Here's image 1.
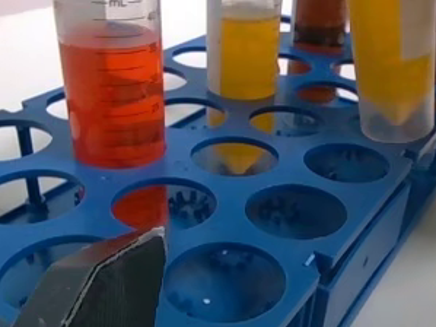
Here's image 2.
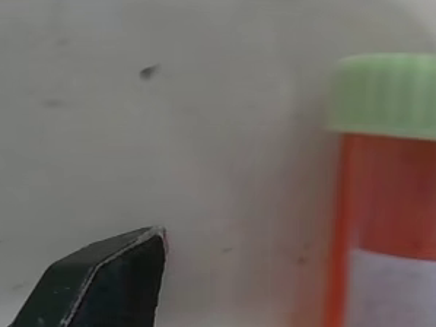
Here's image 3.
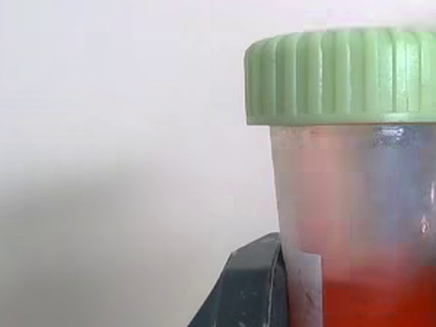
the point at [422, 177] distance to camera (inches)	3
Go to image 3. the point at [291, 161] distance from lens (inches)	3
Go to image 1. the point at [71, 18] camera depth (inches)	6
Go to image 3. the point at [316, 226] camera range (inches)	3
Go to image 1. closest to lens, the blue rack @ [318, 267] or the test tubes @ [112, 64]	blue rack
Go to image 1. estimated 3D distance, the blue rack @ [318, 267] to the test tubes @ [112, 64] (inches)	3
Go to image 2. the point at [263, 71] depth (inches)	4
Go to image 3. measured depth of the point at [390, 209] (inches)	3
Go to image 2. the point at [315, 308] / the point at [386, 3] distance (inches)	2
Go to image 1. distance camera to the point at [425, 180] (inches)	10
